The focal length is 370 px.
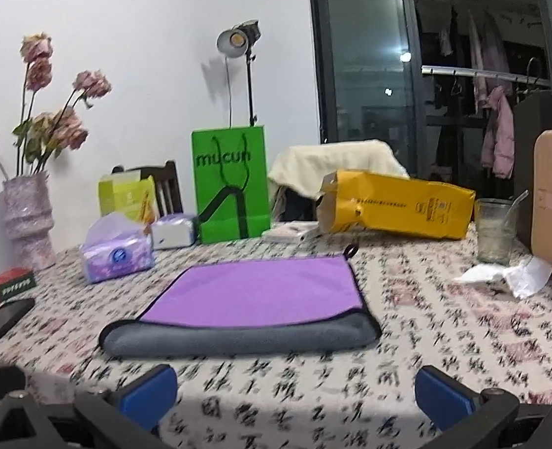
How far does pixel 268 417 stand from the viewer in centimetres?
26.1

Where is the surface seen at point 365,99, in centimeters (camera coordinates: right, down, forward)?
(58.0, -85.3, 231.7)

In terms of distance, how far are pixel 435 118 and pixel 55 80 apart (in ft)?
10.273

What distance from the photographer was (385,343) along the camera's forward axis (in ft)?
1.118

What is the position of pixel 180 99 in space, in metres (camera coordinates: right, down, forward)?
(-0.494, -0.655, 1.782)

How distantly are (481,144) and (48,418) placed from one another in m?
3.815

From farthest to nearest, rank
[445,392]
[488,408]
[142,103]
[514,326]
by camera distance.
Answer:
[142,103] > [514,326] > [445,392] > [488,408]

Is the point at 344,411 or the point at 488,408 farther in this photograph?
the point at 344,411

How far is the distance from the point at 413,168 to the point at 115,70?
6.093 ft

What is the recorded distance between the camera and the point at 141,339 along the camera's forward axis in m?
0.351

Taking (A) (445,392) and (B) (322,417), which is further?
(B) (322,417)

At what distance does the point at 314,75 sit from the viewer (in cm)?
222.1

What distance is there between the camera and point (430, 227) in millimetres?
729

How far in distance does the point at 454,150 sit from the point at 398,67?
141.5 centimetres

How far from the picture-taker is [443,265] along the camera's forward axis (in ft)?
1.853

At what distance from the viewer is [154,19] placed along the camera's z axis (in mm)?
1467

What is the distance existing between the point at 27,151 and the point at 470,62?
11.776 feet

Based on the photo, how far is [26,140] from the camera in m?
0.713

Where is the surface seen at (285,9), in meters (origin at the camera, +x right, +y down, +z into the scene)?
(0.041, -1.424, 2.112)

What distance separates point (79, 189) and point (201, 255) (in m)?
0.616

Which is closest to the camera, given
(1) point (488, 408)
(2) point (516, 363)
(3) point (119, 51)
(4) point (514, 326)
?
(1) point (488, 408)

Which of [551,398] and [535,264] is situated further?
[535,264]

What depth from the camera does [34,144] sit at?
729mm
